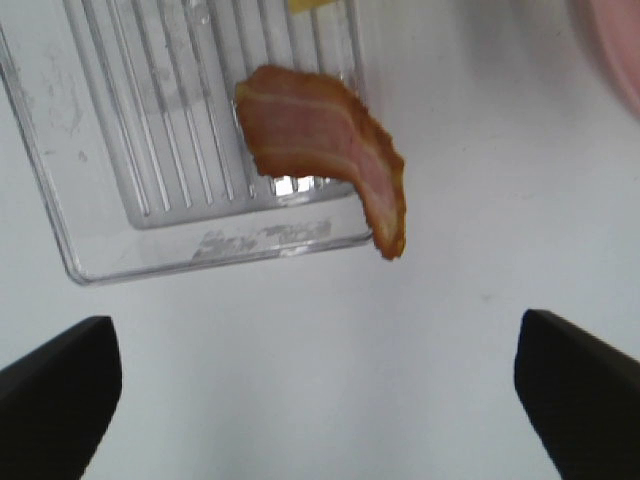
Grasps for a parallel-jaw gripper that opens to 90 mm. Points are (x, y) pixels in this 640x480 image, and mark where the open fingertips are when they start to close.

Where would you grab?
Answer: [[337, 176], [427, 162]]

